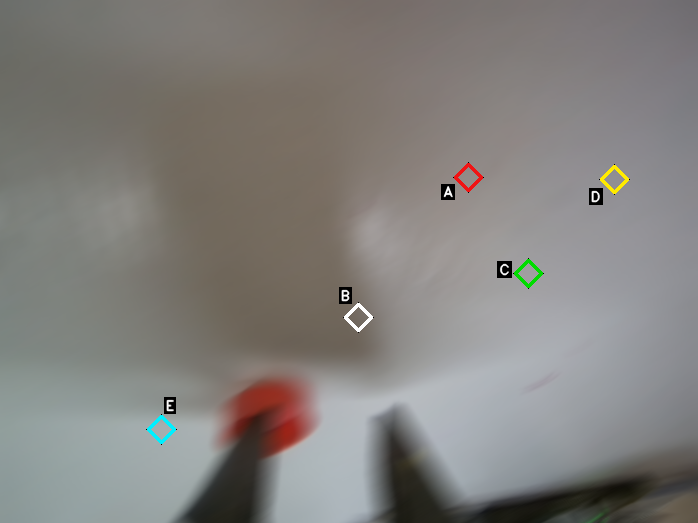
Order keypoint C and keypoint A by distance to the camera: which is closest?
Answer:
keypoint A
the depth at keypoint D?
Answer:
0.073 m
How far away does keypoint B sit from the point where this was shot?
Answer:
0.079 m
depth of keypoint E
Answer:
0.085 m
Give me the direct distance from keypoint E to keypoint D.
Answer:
0.137 m
